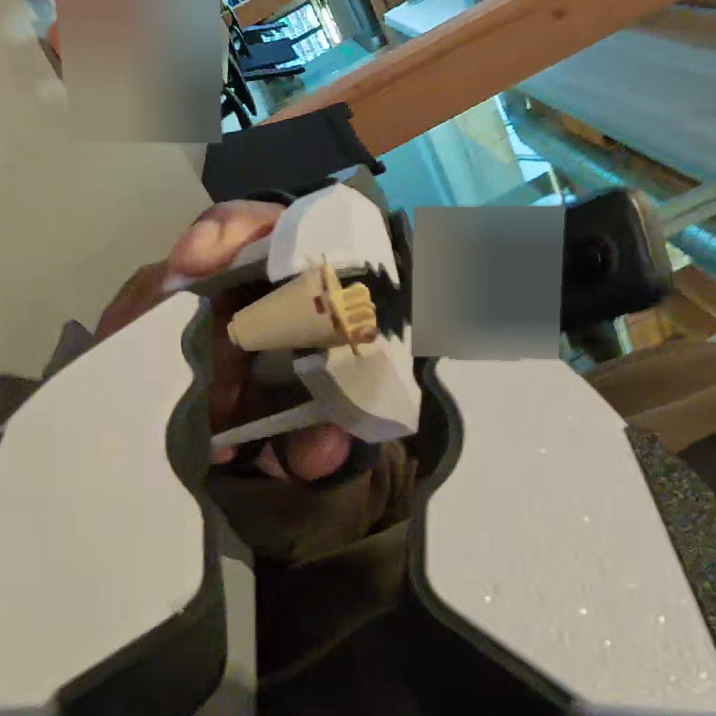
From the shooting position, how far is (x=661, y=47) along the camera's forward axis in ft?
14.89

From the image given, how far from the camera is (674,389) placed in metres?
0.40

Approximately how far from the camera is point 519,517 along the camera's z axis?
0.268ft

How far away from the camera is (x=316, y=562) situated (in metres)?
0.34
